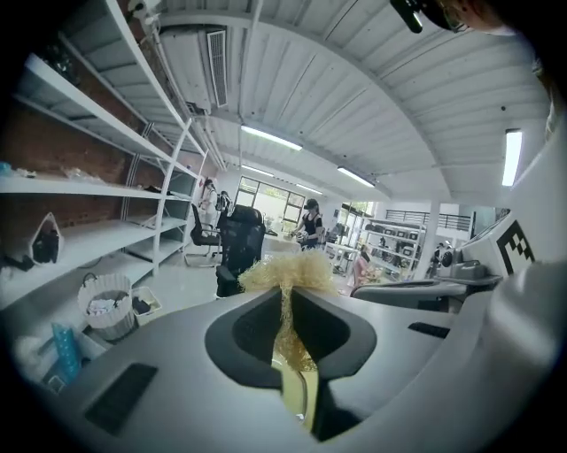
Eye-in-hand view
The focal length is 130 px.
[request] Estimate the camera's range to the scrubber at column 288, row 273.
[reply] Approximately 0.10 m.
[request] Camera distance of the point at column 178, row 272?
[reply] Its depth is about 1.59 m.
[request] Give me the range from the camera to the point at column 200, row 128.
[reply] Looks like 2.19 m.
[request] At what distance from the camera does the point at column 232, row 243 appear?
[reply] Looks like 1.24 m.
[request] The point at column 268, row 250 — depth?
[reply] I'd say 1.93 m.
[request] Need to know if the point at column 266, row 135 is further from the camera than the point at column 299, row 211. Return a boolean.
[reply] False
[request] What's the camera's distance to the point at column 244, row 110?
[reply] 2.06 m, roughly.
